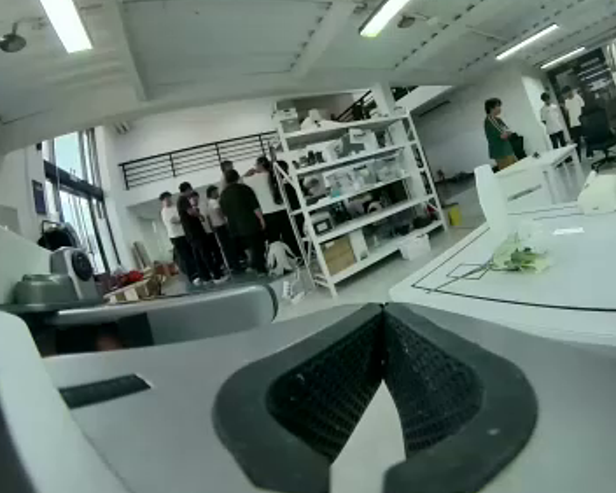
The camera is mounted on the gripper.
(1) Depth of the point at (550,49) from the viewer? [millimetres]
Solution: Estimated at 2748 millimetres.
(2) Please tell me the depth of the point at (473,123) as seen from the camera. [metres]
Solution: 4.047 metres.
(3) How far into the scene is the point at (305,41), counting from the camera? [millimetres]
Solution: 2478 millimetres from the camera.
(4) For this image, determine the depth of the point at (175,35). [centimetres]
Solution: Roughly 192.4 centimetres.
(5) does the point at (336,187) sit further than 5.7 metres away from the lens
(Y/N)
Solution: N.
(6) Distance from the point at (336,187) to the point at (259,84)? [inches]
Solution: Best guess: 67.1 inches.
